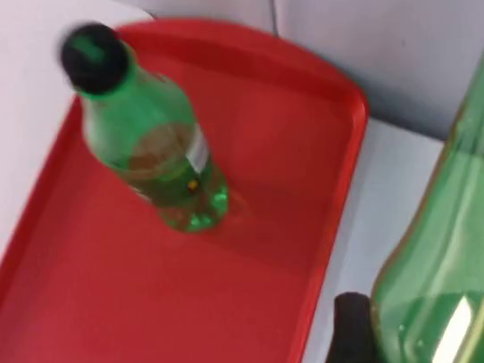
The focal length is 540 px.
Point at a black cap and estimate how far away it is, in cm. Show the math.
Position in the image: (94, 56)
Edge pixels: (78, 27), (112, 89)
Span in pixels = sqrt((112 - 78)^2 + (89 - 27)^2) = 71 px
Real span ≈ 3.3 cm
Distance = focal length * real span / span in pixels = 540 * 3.3 / 71 = 25.1 cm
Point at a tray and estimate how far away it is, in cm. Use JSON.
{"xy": [112, 296], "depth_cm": 45.6}
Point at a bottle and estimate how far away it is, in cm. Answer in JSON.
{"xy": [141, 129], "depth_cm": 30.0}
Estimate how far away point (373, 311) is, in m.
0.103
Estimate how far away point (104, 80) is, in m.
0.263
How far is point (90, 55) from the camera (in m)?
0.258
